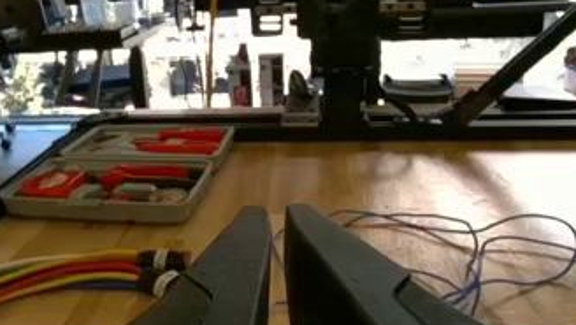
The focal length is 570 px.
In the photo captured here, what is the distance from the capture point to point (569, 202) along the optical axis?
0.617 metres

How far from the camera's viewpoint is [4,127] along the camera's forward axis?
3565mm

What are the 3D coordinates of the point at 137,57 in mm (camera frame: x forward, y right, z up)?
(2361, -647, 452)

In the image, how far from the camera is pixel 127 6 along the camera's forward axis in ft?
8.652

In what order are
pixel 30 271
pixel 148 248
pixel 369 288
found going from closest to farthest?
pixel 369 288 → pixel 30 271 → pixel 148 248

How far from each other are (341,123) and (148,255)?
419 millimetres

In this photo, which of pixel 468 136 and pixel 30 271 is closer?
pixel 30 271

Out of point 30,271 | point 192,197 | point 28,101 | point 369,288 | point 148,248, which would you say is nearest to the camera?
point 369,288

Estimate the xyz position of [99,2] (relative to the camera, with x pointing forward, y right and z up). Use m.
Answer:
(2.479, -0.865, 0.731)

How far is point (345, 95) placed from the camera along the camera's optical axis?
79.3 centimetres

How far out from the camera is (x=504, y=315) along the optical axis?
0.424m

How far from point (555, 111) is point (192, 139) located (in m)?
0.534

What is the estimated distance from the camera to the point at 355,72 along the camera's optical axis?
779mm

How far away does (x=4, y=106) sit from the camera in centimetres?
356.7

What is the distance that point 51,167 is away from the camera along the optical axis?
0.640 metres

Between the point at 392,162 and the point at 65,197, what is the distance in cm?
39.6

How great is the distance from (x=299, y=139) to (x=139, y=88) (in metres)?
1.728

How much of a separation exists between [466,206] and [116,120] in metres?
0.533

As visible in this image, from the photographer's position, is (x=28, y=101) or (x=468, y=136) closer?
(x=468, y=136)

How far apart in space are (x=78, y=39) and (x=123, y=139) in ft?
5.536

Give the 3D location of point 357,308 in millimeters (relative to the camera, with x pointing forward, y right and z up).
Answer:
(67, 7, -16)

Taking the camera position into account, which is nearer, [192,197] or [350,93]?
[192,197]

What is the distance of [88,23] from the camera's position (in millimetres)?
2366
